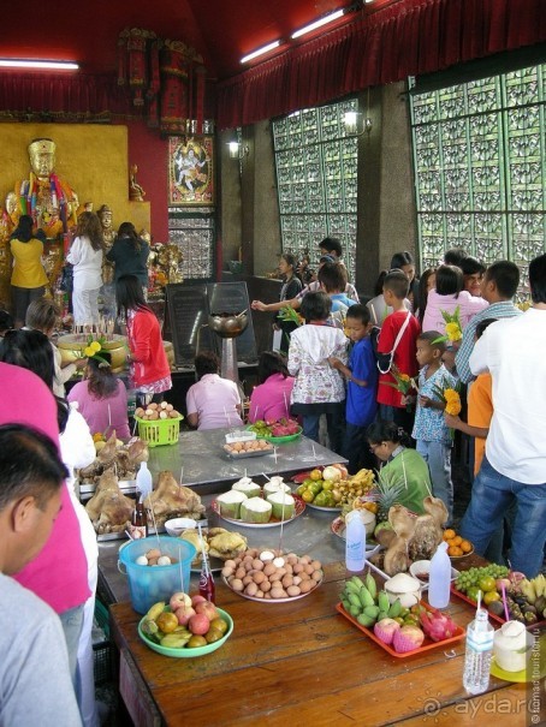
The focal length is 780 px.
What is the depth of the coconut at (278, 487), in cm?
334.4
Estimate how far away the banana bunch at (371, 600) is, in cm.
239.6
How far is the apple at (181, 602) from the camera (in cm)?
234.8
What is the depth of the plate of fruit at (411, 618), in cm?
232.8
